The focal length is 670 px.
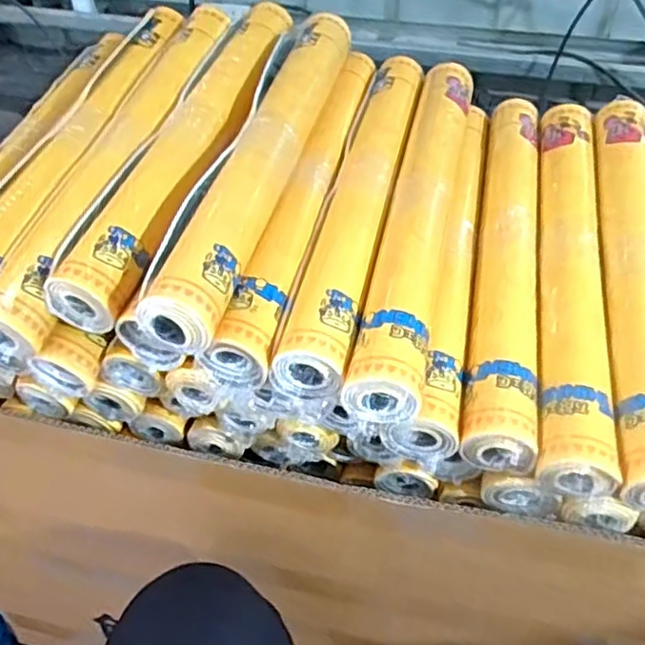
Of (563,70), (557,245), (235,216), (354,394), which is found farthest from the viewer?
(563,70)

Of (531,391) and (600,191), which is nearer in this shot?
(531,391)

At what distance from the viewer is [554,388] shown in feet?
1.844

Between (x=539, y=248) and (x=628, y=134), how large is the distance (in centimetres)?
19.5

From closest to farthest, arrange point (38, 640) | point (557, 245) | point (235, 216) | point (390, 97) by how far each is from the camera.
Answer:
point (235, 216) < point (557, 245) < point (390, 97) < point (38, 640)

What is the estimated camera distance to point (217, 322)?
537mm

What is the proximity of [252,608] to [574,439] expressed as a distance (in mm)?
325

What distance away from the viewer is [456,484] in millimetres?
610

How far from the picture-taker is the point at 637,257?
63.9 centimetres

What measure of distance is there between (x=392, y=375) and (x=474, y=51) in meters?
1.120

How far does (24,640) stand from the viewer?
1.011 m

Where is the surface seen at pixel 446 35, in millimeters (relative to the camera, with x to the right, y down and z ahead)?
(273, -632, 1477)

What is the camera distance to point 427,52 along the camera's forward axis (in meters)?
1.469

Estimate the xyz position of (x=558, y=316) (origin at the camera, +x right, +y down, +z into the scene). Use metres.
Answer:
(0.216, -0.005, 0.614)

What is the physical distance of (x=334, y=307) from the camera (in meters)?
0.558

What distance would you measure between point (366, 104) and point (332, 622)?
615 mm

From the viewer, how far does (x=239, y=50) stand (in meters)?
0.773

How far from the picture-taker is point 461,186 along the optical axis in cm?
73.9

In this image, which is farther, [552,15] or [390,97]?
[552,15]

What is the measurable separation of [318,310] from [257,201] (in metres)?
0.135

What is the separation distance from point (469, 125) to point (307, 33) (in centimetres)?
22.1

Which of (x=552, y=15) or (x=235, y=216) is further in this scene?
(x=552, y=15)

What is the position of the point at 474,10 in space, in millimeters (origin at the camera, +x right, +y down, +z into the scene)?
(331, -679, 1457)
